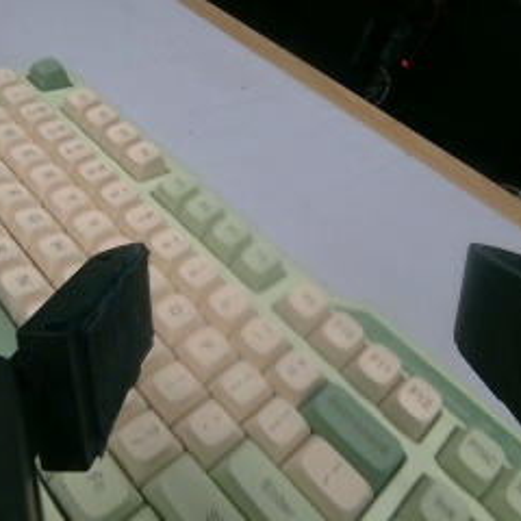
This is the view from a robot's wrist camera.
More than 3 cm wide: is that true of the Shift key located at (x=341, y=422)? no
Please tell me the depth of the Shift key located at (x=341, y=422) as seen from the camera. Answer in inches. 6
